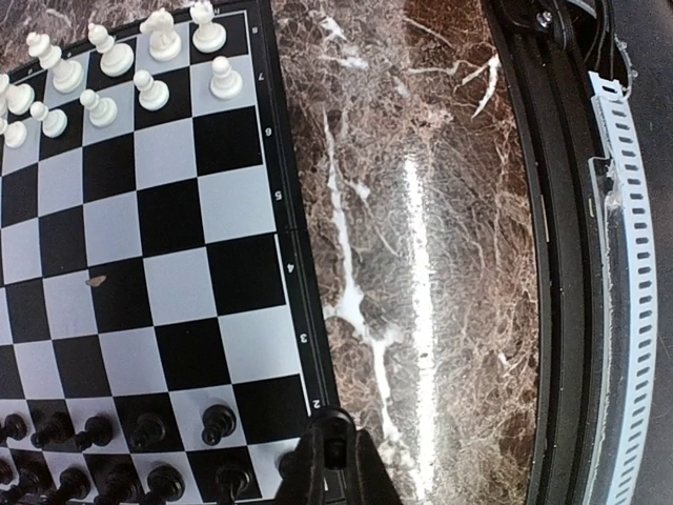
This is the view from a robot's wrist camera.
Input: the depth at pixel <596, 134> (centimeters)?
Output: 19.8 cm.
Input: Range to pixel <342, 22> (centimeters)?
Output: 18.7 cm.
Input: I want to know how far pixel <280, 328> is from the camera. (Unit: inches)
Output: 6.2 in.
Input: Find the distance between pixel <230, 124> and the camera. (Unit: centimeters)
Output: 16.1 cm.
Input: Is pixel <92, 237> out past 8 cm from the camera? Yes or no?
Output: Yes.
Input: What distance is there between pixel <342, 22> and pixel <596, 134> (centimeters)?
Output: 19.1 cm.
